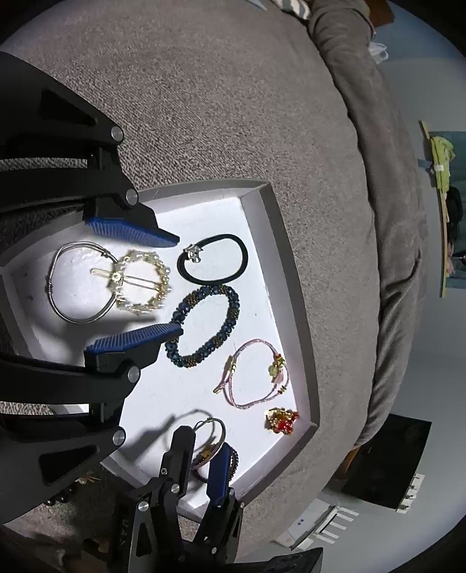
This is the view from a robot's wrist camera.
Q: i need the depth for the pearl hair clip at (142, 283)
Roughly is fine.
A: about 0.13m
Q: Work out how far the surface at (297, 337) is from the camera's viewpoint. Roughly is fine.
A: about 0.20m
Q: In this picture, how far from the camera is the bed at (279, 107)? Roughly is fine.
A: about 0.21m
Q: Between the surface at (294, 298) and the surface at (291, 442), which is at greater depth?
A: the surface at (291, 442)
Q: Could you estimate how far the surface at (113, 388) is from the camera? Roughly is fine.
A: about 0.06m
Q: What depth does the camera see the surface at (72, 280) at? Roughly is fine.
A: about 0.10m
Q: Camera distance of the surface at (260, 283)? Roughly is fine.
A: about 0.20m
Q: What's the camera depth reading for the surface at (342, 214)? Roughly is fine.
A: about 0.32m
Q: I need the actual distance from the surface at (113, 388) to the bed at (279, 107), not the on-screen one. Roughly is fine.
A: about 0.32m
